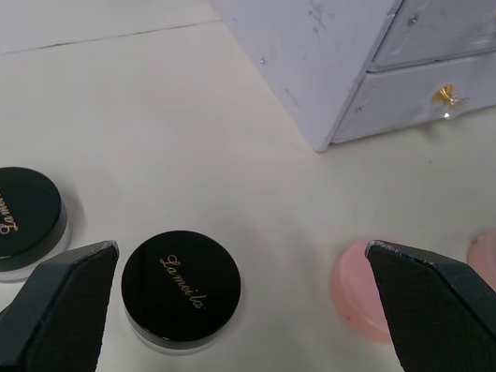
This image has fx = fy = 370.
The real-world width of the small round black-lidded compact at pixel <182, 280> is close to 4.8 cm.
